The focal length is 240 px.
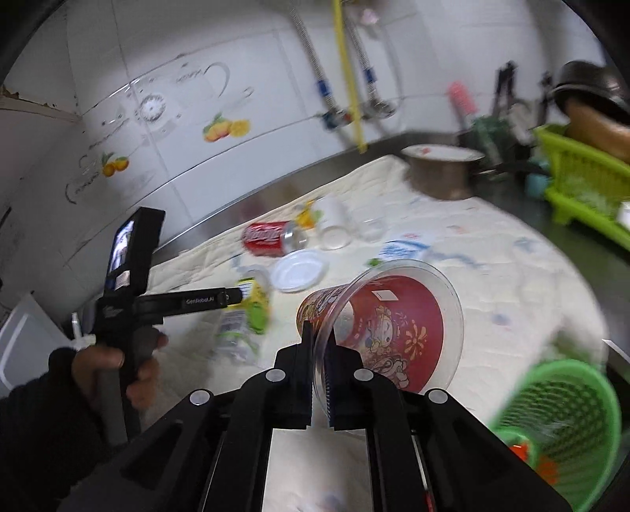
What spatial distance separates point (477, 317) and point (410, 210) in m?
0.282

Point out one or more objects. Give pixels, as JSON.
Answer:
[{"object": "green mesh basket", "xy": [559, 425]}, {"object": "red plastic cup", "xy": [394, 327]}]

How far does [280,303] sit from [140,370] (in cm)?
22.9

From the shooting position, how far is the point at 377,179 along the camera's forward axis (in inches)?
22.74

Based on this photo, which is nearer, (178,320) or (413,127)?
(178,320)

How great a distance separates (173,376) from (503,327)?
0.445 m

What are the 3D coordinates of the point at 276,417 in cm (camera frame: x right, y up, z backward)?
(-1.2, -4.8, -6.6)

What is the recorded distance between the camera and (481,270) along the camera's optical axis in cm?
28.0

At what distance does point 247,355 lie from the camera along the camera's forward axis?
0.921ft

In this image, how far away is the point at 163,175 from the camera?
388 mm

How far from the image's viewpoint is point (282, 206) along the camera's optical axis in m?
0.518

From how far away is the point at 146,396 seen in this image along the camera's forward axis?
156 mm

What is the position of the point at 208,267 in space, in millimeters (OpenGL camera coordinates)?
(-221, 1, -471)

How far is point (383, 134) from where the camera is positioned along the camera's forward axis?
0.586 m

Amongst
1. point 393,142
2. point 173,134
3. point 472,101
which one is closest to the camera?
point 173,134

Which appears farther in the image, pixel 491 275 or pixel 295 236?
pixel 295 236

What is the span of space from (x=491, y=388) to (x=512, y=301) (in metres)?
0.120

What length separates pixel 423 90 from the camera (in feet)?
1.545
